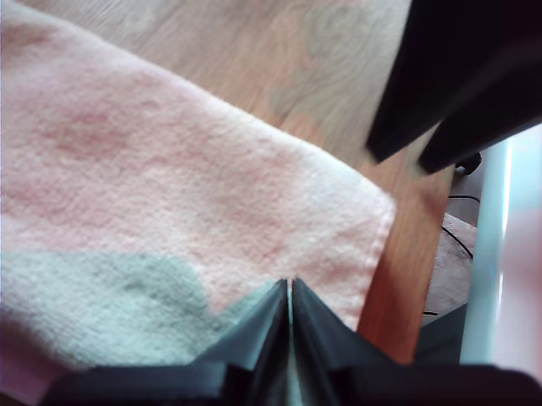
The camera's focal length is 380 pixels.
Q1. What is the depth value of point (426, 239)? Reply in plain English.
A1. Roughly 183 millimetres.

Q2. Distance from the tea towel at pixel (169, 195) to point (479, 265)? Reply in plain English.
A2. It's about 161 millimetres.

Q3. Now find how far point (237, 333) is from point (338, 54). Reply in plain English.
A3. roughly 189 millimetres

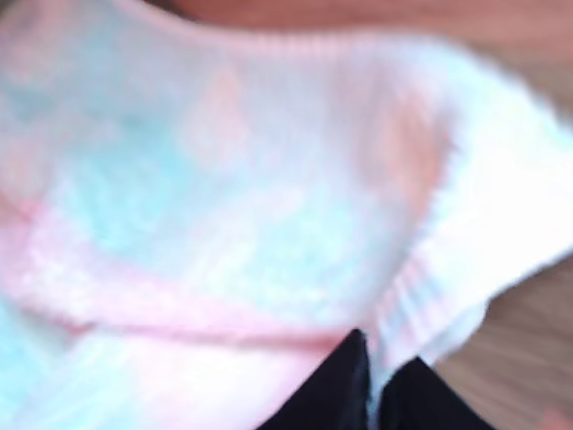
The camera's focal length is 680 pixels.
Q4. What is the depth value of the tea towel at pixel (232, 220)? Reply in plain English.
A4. Roughly 206 millimetres.

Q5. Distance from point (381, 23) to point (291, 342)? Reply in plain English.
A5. It's about 87 millimetres.

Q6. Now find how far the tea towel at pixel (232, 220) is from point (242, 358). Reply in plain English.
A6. roughly 41 millimetres

